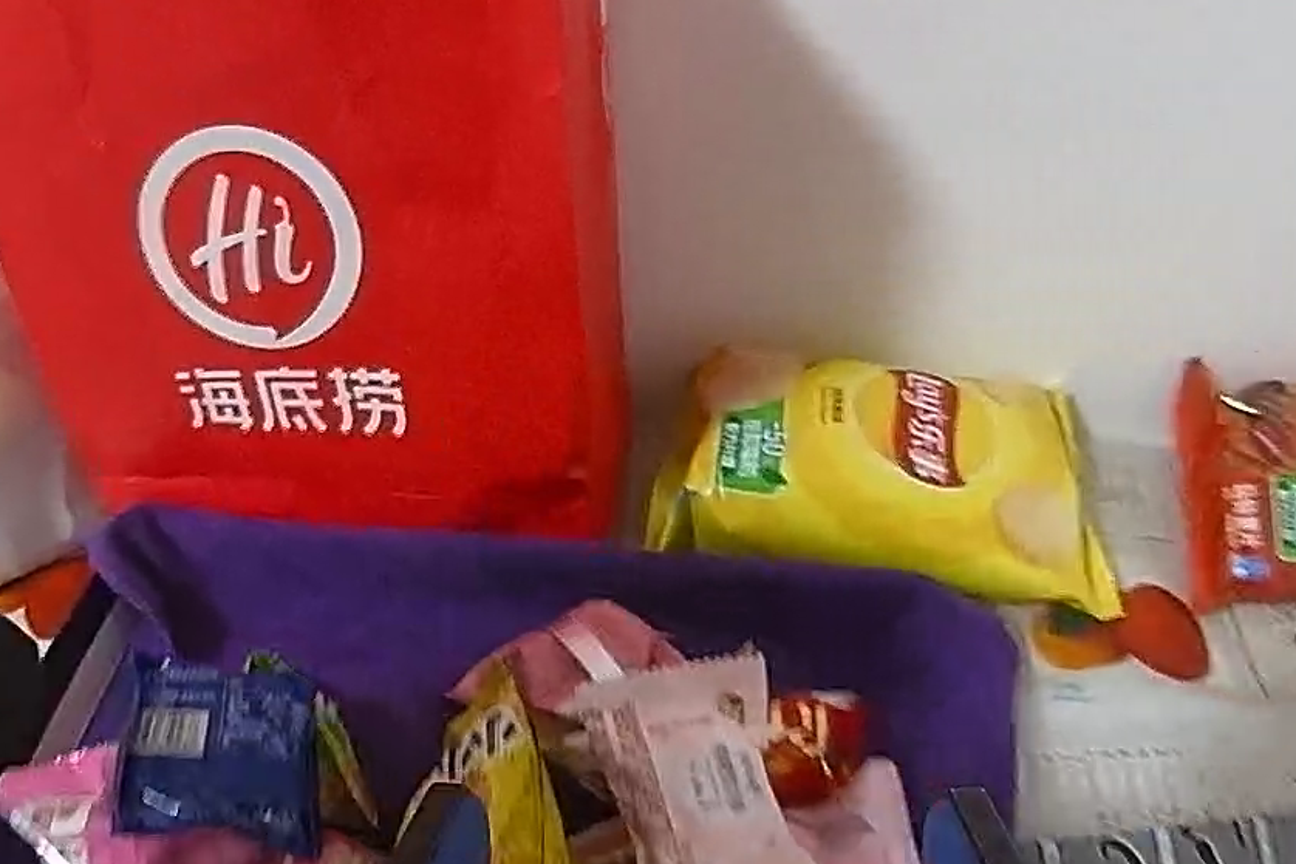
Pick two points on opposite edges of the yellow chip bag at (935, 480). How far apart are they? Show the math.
Actual span ≈ 16.6 cm
Edge pixels: (684, 441), (1082, 504)
Span in the image = √((1082 − 684)² + (504 − 441)²) = 403 px
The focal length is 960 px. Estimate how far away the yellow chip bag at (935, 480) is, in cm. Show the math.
Distance from the camera = focal length × actual span ÷ span in the image = 960 × 16.6 ÷ 403 = 39.5 cm
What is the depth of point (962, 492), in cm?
36.9
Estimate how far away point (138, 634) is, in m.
0.338
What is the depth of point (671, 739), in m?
0.261
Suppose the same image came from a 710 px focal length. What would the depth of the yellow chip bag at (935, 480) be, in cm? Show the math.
Distance from the camera = focal length × actual span ÷ span in the image = 710 × 16.6 ÷ 403 = 29.2 cm
